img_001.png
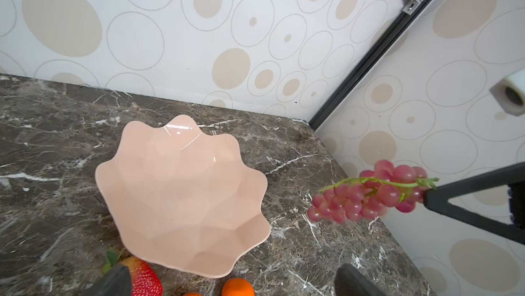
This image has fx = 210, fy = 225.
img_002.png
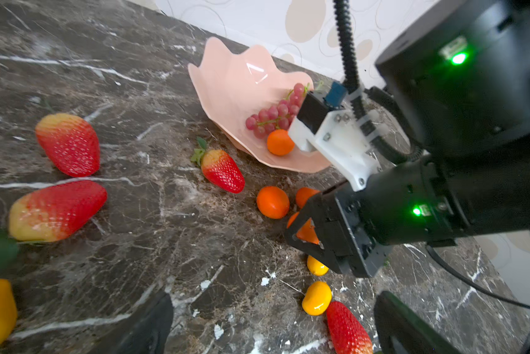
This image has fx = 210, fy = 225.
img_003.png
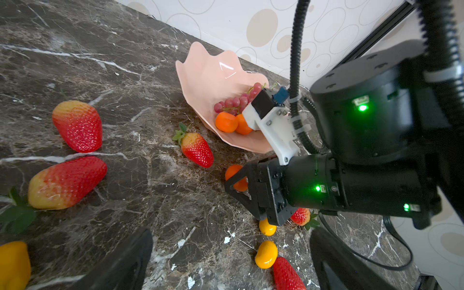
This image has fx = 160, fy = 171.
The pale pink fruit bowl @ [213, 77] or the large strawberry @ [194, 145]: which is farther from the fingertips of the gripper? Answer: the pale pink fruit bowl
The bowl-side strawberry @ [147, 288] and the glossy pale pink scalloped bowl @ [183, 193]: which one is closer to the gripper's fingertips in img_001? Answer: the bowl-side strawberry
